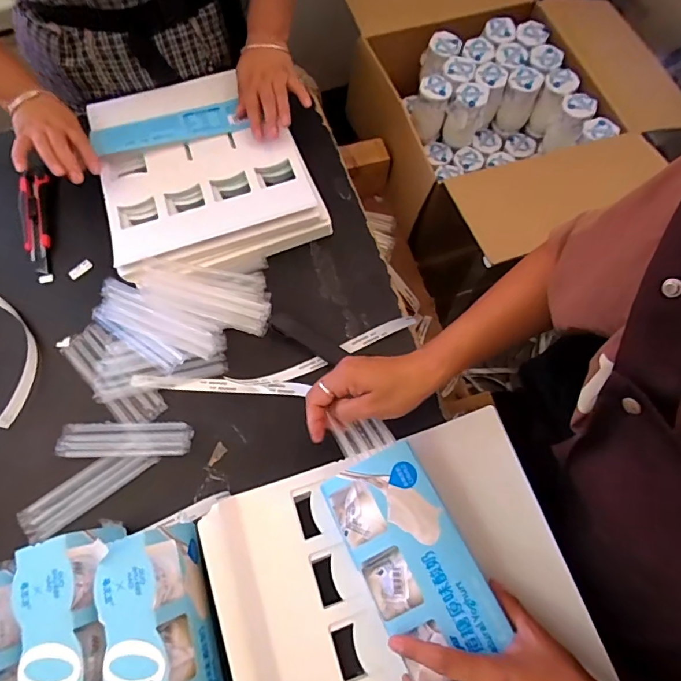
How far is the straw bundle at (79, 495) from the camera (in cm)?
51.3
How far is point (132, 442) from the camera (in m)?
0.52
